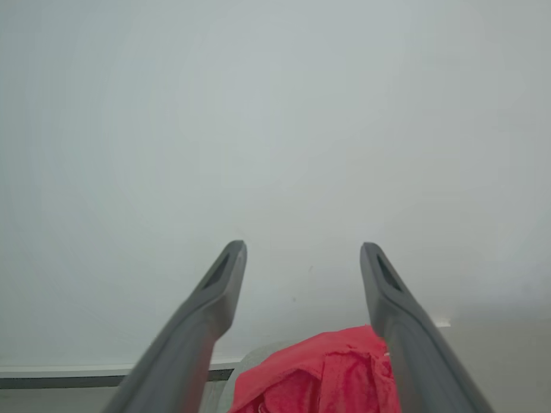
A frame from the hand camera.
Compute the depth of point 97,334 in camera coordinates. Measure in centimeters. It's about 70.8 cm away.
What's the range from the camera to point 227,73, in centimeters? The depth is 55.4 cm.
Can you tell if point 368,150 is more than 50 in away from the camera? No.
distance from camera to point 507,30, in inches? 21.2 in from the camera.
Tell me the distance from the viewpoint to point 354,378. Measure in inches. The depth is 11.8 in.
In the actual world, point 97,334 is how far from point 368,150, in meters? It comes to 0.756 m.
